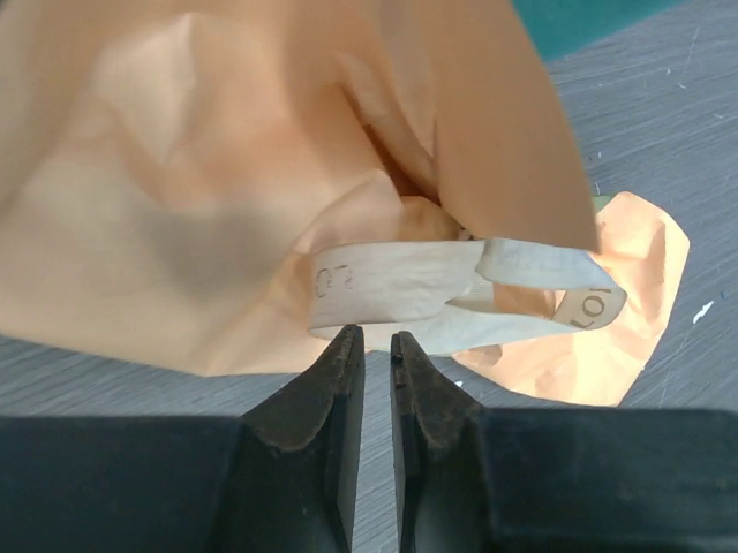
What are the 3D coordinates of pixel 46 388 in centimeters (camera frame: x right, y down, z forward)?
(-11.9, 4.1, 18.5)

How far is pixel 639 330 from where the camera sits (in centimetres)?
27.2

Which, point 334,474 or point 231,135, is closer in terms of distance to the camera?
point 334,474

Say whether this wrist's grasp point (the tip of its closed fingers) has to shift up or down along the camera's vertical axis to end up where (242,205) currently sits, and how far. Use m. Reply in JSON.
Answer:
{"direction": "up", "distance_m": 0.042}

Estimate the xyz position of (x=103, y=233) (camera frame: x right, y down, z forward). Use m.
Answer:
(-0.081, -0.013, 0.154)

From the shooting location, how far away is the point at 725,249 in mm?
377

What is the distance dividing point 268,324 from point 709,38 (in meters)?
0.371

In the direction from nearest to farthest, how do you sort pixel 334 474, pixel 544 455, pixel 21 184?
1. pixel 544 455
2. pixel 334 474
3. pixel 21 184

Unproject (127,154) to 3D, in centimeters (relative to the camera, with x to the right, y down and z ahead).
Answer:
(-7.3, -3.7, 15.2)

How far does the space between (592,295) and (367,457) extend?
0.440 feet

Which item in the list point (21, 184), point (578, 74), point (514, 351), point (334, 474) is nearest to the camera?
point (334, 474)

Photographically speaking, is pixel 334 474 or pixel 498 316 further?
pixel 498 316

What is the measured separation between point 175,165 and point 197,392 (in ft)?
0.322

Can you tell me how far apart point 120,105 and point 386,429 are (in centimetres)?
18.5

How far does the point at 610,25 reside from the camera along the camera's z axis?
220mm

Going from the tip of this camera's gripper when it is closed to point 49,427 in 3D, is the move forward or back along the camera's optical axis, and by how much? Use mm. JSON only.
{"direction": "back", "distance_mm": 115}

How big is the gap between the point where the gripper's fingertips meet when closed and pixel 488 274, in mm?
52

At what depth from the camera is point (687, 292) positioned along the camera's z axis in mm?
360

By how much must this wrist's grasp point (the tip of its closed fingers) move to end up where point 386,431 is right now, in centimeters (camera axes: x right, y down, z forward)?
(0.8, 6.0, 10.4)

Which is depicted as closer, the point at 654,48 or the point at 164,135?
the point at 164,135

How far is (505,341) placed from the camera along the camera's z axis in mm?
203

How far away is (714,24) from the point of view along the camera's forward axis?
34.4 centimetres

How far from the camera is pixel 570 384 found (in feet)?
0.904

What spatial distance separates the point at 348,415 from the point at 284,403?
0.013 meters

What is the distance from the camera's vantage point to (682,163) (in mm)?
342

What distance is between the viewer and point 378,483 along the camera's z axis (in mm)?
254

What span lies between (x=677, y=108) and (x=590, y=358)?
7.62 inches
